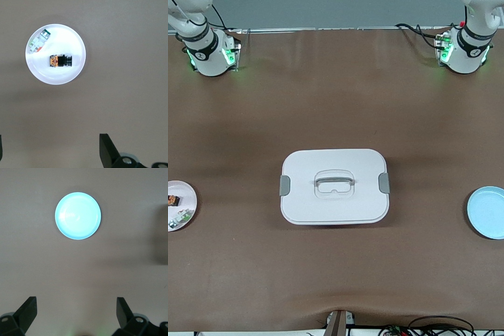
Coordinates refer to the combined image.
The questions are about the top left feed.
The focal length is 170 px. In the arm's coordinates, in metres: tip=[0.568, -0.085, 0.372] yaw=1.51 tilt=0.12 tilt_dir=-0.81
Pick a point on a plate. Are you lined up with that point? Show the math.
Plate: at (73, 72)
Where the gripper would land: (66, 71)
Gap right in the image: about 0.022 m
Gap up in the image: about -0.001 m
Image right, in the arm's axes = (cos(yaw), sin(yaw)) = (cos(1.51), sin(1.51)) = (0.061, 0.998)
Image up, in the arm's axes = (-sin(yaw), cos(yaw)) = (-0.998, 0.061)
Move = gap right * image right + gap up * image up = 0.022 * (0.061, 0.998) + (-0.001) * (-0.998, 0.061) = (0.002, 0.022) m
Target = tip + move = (0.568, -0.085) + (0.002, 0.022) = (0.570, -0.063) m
Length of the move = sqrt(0.002^2 + 0.022^2) = 0.022 m
Lined up (within 0.02 m)? 0.022 >= 0.02, so no
